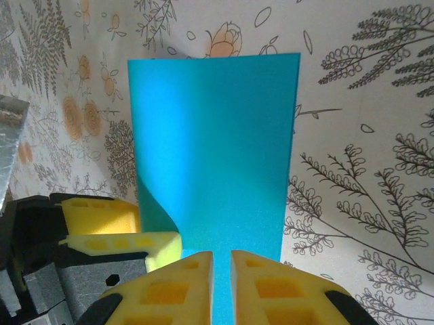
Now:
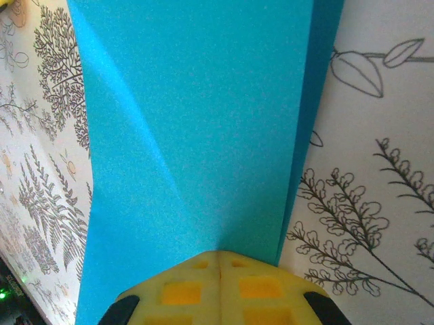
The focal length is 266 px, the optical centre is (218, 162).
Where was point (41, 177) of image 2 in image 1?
hidden
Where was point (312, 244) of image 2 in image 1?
[291, 225]
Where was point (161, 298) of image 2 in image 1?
on the gripper
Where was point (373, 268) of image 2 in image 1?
[324, 229]
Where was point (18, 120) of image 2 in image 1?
hidden
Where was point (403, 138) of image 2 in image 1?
[310, 150]
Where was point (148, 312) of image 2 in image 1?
on the gripper
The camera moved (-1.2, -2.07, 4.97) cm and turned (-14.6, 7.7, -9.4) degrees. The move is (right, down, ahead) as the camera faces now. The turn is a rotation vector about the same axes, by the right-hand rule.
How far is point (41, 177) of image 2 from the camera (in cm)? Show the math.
Match in image 1: hidden, so can't triangulate
Depth by eye ≈ 17.9 cm
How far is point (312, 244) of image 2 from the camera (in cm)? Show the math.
Match in image 1: (291, 225)
Lens distortion: small
Corrected for the turn = (291, 225) rotated by (14.6, -7.7, 9.4) degrees = (247, 163)
Shift in y = 163 - 244 = -81 px
Pixels from centre = 163 - 162 = 1 px
Depth = (focal length * move down - pixels from centre * move ahead) / shift = (266 * (-2.07) - 1 * 4.97) / (-81) = (-550.62 - 4.97) / (-81) = -555.59 / (-81) = 6.9 cm
